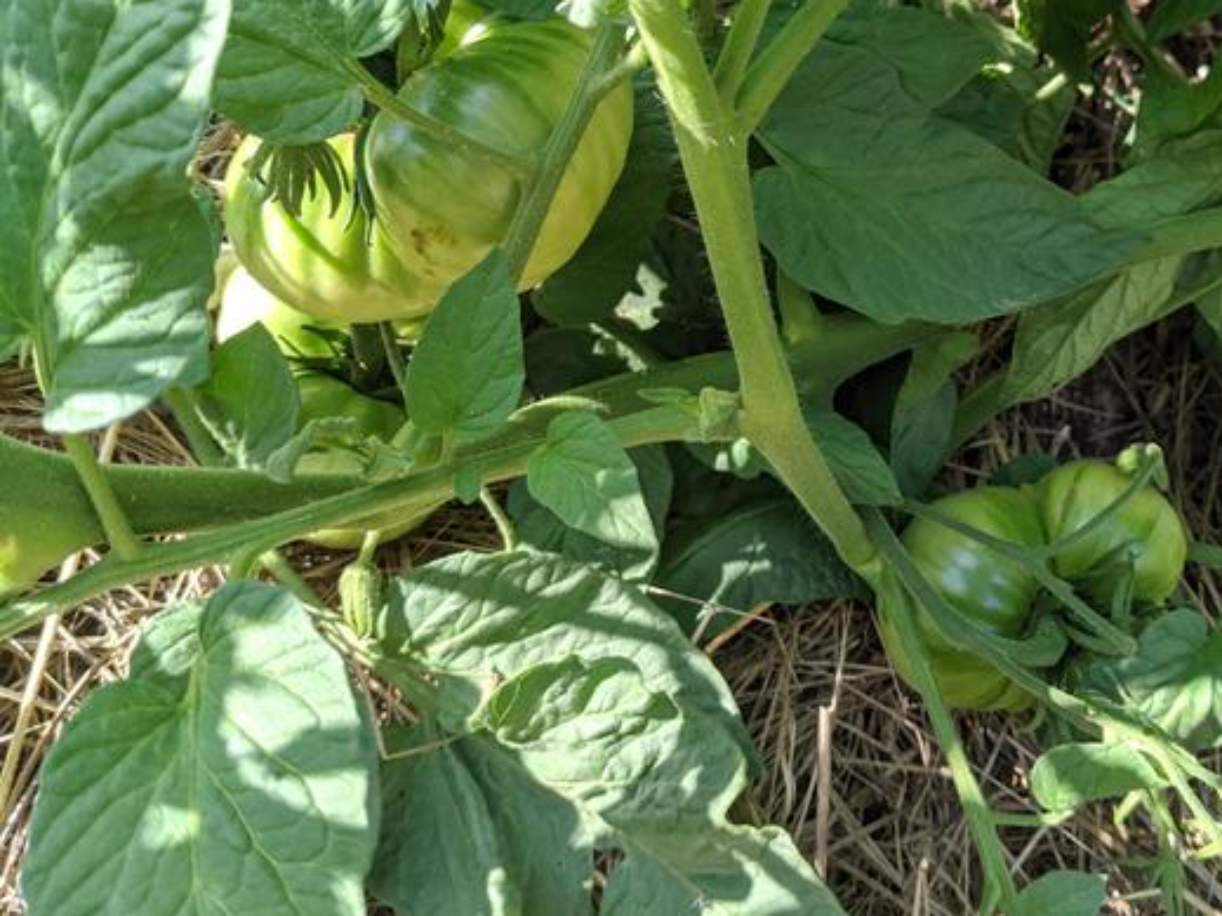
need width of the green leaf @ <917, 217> 5.5 cm
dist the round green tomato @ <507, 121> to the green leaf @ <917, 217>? 11.3 cm
